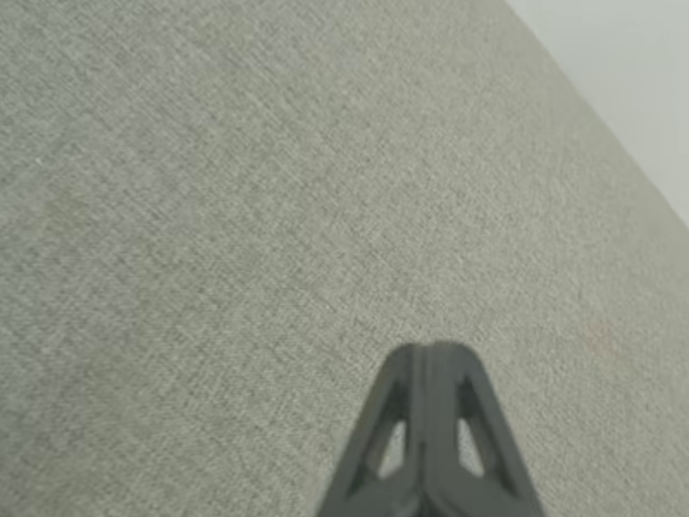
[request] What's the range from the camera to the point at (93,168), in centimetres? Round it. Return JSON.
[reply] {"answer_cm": 18}
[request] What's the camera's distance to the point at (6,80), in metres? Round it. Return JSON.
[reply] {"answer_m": 0.18}
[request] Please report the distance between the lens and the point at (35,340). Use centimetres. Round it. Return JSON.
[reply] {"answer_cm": 16}
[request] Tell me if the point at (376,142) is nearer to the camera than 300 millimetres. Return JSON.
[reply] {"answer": true}
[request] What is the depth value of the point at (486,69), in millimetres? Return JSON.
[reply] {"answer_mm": 330}
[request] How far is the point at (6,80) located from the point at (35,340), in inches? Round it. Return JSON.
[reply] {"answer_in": 2}
